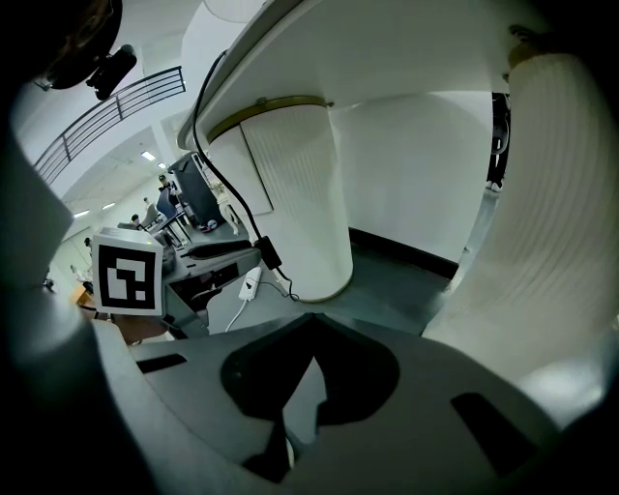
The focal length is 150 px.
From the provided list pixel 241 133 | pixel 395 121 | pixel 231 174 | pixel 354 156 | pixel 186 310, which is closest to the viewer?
pixel 186 310

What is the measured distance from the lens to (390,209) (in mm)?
622

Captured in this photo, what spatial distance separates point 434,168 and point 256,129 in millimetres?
560

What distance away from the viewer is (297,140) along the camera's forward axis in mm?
298

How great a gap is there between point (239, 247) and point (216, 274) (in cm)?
6.9

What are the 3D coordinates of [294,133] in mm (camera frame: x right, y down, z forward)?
(-45, -256, 288)

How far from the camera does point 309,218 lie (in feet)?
1.355

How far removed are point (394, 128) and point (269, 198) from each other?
0.504 metres

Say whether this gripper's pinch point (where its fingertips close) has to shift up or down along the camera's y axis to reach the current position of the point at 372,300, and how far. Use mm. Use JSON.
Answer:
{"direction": "down", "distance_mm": 194}

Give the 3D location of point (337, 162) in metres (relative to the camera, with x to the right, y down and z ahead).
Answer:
(0.072, -0.255, 0.416)

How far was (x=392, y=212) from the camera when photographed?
624mm

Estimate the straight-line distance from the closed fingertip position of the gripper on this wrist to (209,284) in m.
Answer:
0.115

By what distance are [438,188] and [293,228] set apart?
535 millimetres

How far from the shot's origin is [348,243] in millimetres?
597

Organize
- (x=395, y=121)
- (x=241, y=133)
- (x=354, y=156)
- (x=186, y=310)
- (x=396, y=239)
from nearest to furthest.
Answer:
(x=186, y=310) → (x=241, y=133) → (x=395, y=121) → (x=354, y=156) → (x=396, y=239)

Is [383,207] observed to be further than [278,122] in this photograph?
Yes

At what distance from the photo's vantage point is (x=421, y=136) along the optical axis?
14.09 inches

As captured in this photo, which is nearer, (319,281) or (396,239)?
(319,281)

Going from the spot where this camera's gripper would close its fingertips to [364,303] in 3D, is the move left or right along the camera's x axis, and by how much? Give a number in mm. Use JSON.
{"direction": "right", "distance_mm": 230}

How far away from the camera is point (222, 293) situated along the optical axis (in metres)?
0.841

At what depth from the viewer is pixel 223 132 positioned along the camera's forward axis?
0.258 m

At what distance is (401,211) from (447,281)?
1.356 feet

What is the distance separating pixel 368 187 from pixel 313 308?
0.625 meters

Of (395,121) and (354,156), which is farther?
(354,156)

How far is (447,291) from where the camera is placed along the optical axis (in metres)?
0.513

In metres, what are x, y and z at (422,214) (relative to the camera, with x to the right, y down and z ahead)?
(0.449, -0.129, 0.520)

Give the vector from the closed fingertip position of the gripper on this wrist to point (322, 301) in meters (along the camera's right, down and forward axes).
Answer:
(0.048, 0.212, 0.557)
